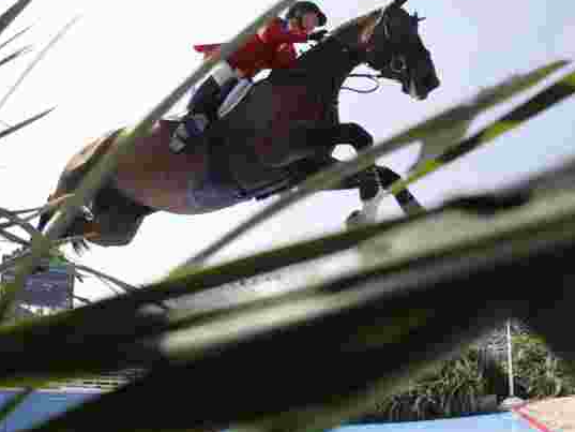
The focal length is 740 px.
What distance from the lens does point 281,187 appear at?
124 inches

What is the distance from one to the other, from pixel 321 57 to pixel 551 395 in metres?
9.19

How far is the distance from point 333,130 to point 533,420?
21.7 ft

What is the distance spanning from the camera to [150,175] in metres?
3.30

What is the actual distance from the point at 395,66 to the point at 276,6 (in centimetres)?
297

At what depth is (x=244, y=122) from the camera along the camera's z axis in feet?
9.89

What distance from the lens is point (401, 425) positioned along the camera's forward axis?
9649 millimetres

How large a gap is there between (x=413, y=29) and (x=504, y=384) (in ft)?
28.0

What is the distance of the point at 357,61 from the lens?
3.12 metres

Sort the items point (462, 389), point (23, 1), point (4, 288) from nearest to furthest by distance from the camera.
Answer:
point (4, 288)
point (23, 1)
point (462, 389)

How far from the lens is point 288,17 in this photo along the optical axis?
312 cm

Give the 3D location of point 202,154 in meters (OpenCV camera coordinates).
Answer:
(-0.35, -0.25, 3.15)

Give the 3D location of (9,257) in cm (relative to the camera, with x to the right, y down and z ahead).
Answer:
(-17, 3, 47)

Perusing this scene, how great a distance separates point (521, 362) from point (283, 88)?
9.38m

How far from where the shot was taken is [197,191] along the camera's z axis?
329cm

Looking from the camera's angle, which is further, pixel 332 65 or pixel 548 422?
pixel 548 422

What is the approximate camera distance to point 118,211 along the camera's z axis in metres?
3.71

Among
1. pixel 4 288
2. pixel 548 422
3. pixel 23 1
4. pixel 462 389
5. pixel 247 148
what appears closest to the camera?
pixel 4 288

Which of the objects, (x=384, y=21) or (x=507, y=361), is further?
(x=507, y=361)

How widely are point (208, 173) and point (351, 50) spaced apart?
2.58 ft

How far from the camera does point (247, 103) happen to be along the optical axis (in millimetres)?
3000

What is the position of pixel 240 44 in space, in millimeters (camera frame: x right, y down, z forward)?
(-16, -58, 254)

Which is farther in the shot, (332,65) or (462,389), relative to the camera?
(462,389)
